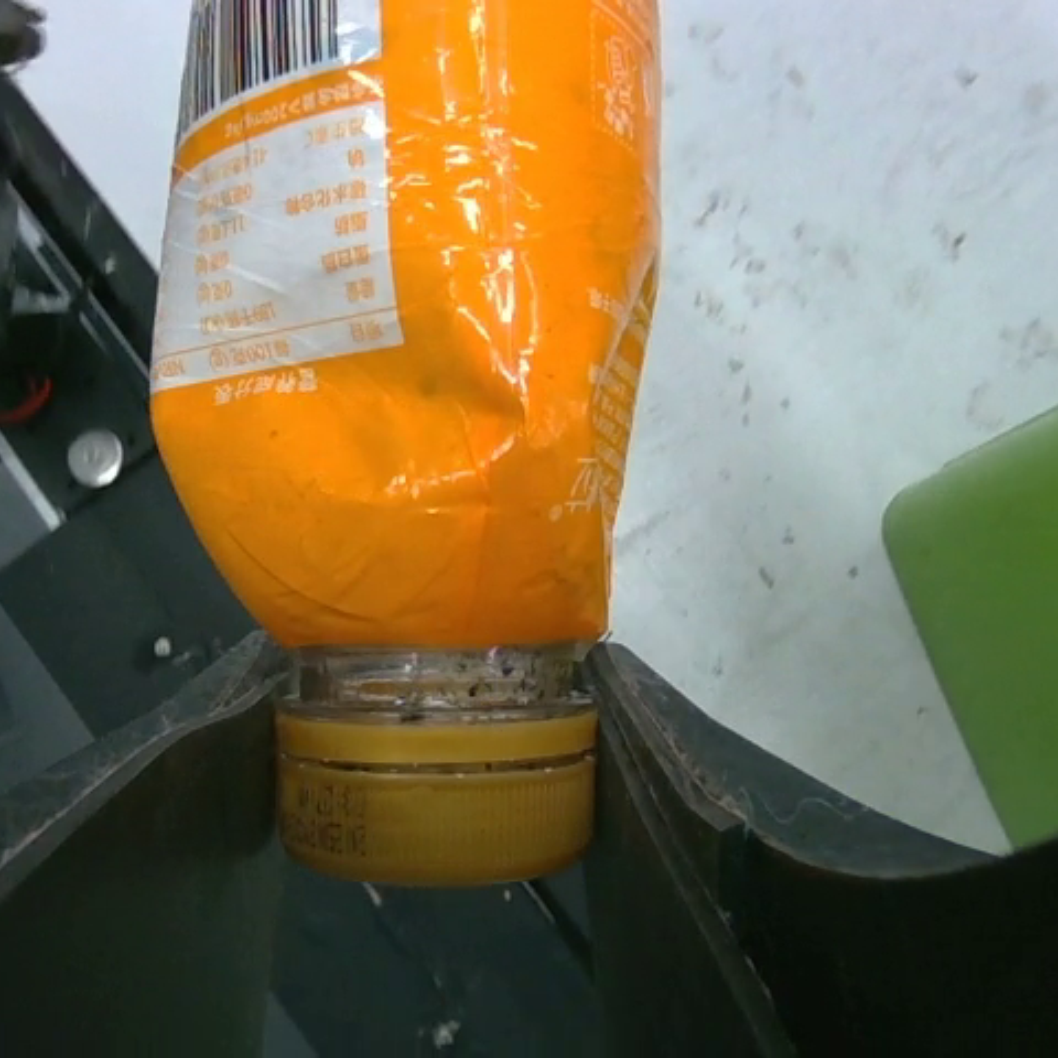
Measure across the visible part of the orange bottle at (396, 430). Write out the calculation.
True size ≈ 5.6 cm
Edge pixels: (152, 410), (624, 450)
Size in pixels = √((624 - 152)² + (450 - 410)²) = 474 px
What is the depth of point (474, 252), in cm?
9.6
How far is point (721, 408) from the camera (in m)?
0.51
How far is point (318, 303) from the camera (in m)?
0.10
